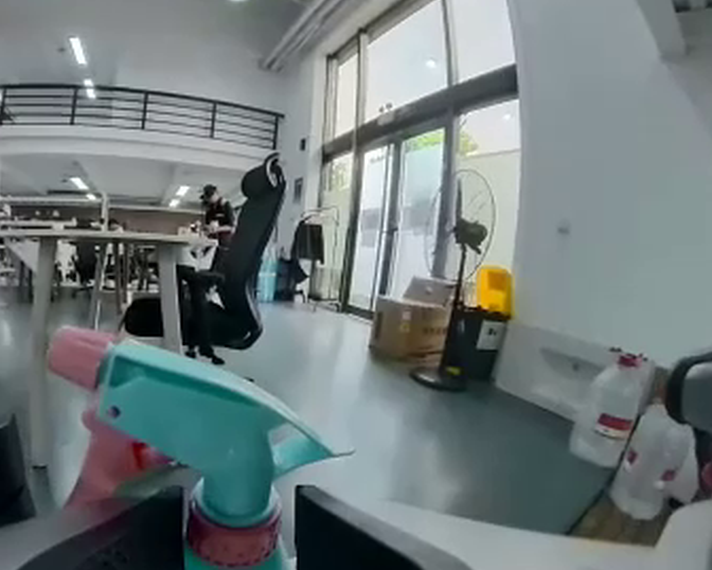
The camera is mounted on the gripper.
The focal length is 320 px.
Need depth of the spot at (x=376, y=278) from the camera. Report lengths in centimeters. 440.4
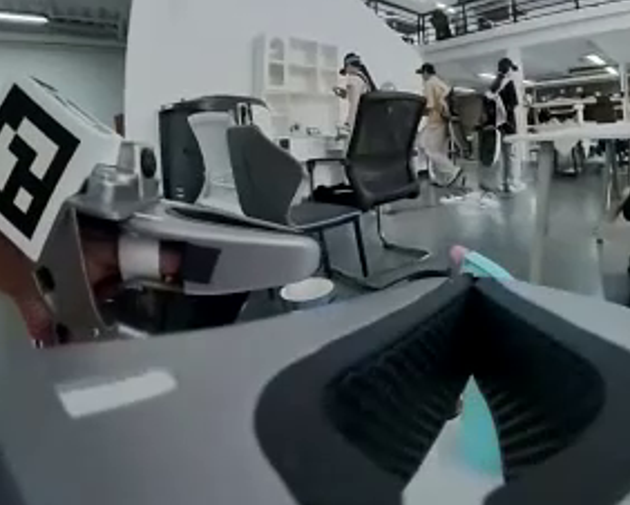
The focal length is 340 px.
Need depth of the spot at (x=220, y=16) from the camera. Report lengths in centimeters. 292.2
